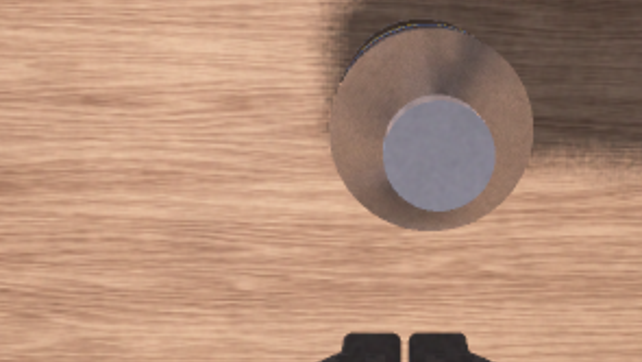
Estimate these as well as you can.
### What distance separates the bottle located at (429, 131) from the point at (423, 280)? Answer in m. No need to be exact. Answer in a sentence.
The bottle located at (429, 131) and the point at (423, 280) sit about 0.16 meters from each other.

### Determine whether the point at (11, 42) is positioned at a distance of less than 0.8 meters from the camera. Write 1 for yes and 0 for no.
1

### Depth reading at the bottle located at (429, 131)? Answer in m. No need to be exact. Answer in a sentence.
In this image, the depth of the bottle located at (429, 131) is roughly 0.24 meters.

